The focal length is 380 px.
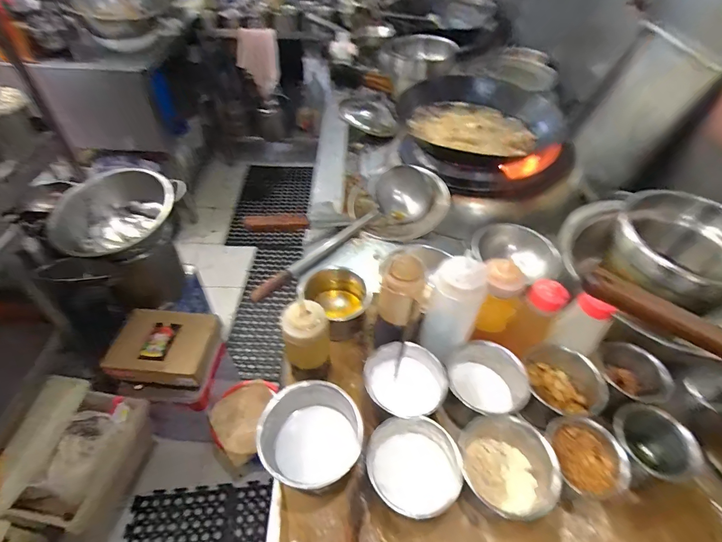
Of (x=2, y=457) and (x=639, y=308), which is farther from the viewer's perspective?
(x=2, y=457)

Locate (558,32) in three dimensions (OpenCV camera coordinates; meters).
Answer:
(0.741, -0.893, 1.421)

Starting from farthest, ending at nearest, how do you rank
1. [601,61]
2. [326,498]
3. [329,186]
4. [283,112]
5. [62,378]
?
1. [283,112]
2. [329,186]
3. [601,61]
4. [62,378]
5. [326,498]

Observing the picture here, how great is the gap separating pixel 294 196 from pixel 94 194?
60.43 inches

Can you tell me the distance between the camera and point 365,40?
71.70 inches

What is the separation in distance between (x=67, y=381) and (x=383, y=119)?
1.267 metres

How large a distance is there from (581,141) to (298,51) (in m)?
1.665

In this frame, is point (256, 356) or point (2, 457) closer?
point (2, 457)

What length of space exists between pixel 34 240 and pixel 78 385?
403 mm

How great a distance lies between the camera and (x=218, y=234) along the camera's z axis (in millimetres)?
2002

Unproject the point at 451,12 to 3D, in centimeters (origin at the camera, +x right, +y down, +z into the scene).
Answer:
(42.2, -121.0, 177.3)

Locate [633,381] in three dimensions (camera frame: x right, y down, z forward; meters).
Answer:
(0.451, 0.183, 0.629)

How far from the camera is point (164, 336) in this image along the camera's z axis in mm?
1115

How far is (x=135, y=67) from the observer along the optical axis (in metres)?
1.424

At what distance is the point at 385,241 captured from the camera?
0.896 meters

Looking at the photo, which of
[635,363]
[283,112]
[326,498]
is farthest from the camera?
[283,112]

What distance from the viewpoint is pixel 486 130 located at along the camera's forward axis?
41.67 inches

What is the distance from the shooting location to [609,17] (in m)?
1.381

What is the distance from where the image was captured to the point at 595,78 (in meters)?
1.163

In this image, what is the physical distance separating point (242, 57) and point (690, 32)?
1773mm

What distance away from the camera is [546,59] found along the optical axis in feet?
4.975

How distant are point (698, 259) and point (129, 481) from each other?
5.093 ft

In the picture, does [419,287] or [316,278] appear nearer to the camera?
[419,287]
